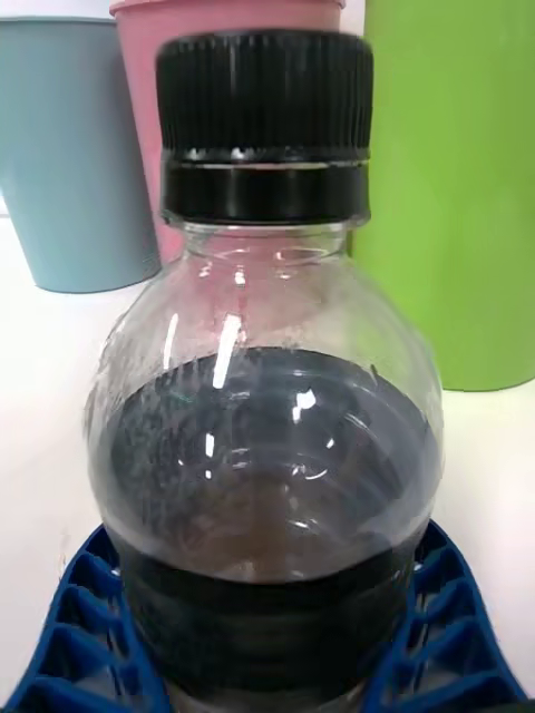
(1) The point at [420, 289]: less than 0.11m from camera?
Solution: no
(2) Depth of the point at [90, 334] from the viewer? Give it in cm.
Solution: about 37.1cm
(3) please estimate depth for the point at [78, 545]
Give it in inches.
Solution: about 8.0in
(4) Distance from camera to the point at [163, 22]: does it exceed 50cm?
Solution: no
